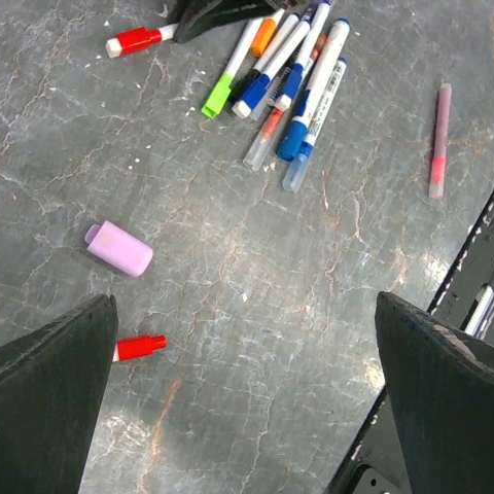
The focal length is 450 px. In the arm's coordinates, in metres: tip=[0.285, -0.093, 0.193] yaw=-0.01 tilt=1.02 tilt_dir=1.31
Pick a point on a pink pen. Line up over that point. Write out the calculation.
Pink pen: pixel (444, 100)
Going straight down, the gripper lands at: (150, 295)
Error right in the image: about 0.292 m
Error up in the image: about 0.190 m
Image right, in the arm's axes = (cos(yaw), sin(yaw)) = (cos(-0.01), sin(-0.01)) = (1.000, -0.010)
Image up, in the arm's axes = (-sin(yaw), cos(yaw)) = (0.010, 1.000)
Move = error right * image right + error up * image up = 0.292 * (1.000, -0.010) + 0.190 * (0.010, 1.000) = (0.294, 0.187) m
New position = tip + move = (0.285, -0.093) + (0.294, 0.187) = (0.579, 0.094) m
Length of the move = sqrt(0.294^2 + 0.187^2) = 0.348 m
Lined up already (within 0.02 m)? 0.348 >= 0.02, so no
